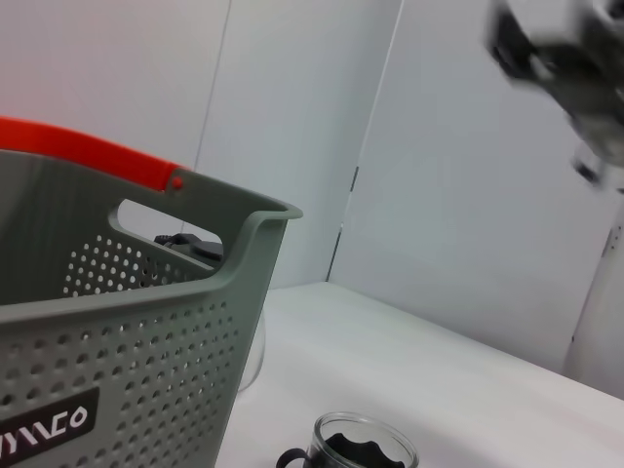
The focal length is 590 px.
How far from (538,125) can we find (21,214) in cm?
71.2

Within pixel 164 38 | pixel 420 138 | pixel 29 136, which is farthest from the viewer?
pixel 420 138

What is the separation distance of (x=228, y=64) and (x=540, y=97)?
1.566ft

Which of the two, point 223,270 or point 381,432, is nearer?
point 223,270

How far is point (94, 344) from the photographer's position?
9.60 inches

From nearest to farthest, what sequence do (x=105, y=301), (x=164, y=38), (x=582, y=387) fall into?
1. (x=105, y=301)
2. (x=164, y=38)
3. (x=582, y=387)

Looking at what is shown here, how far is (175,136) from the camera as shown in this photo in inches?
24.68

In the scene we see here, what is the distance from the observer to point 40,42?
47.3 centimetres

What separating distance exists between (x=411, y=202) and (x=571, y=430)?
0.424 meters

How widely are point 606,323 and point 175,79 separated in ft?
2.234

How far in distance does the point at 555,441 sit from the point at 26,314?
0.574 m

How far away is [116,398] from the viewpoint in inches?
10.50

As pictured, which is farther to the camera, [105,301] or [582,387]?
[582,387]

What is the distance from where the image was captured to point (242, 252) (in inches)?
12.03

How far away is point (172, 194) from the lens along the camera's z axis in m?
0.436

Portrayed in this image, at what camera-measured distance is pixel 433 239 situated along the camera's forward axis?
95.0cm

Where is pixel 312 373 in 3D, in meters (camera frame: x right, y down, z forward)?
(0.007, 0.143, 0.625)

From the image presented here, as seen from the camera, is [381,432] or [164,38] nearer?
[381,432]

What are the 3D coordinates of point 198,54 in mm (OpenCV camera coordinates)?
(-111, -191, 618)

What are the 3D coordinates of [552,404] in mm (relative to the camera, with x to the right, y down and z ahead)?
(296, 200, 722)

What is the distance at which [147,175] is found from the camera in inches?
17.60

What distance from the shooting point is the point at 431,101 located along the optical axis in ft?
3.096

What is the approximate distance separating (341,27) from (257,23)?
191 mm
